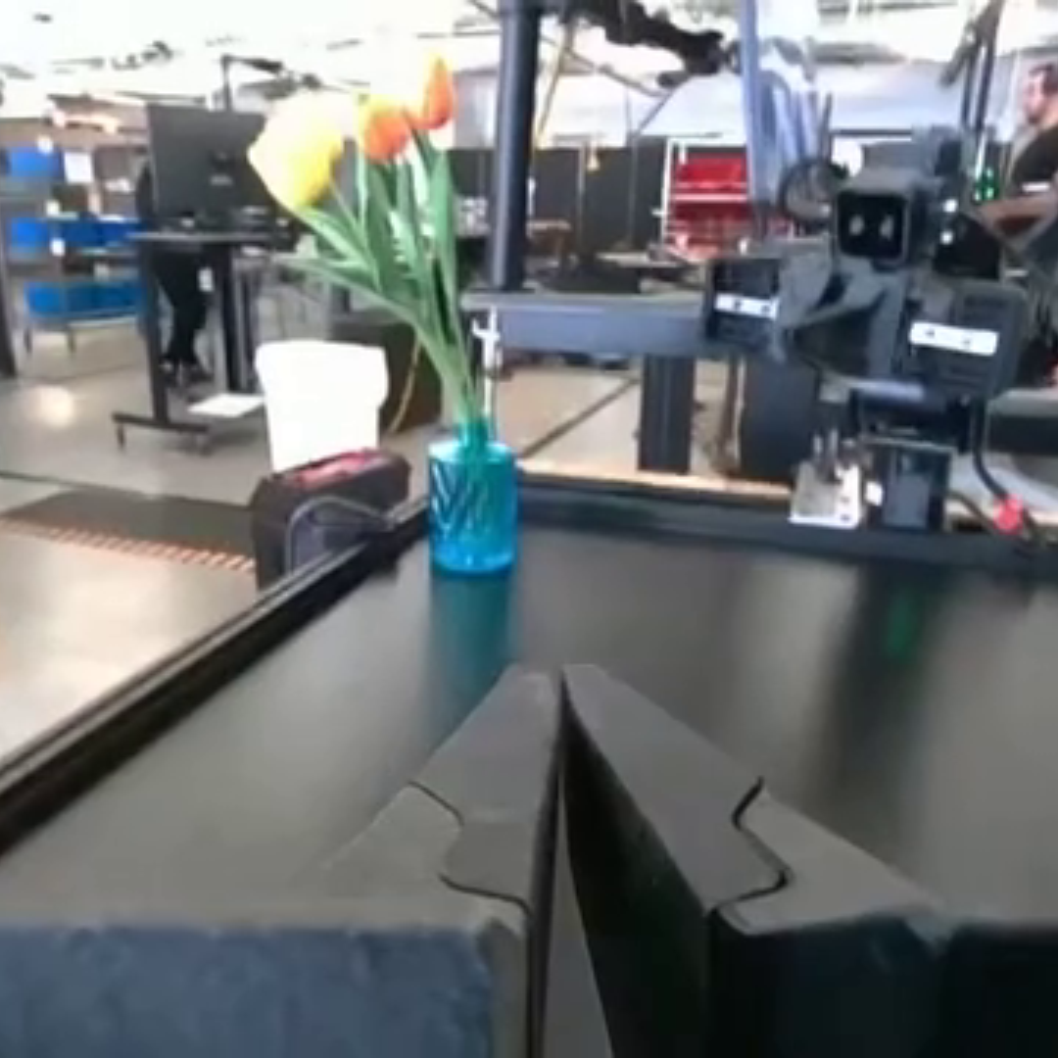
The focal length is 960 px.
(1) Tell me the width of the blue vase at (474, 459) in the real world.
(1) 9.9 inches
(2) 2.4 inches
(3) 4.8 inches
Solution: 2
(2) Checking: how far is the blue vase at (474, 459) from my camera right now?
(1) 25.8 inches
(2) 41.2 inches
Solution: 1
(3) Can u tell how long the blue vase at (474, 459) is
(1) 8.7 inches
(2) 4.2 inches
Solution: 2
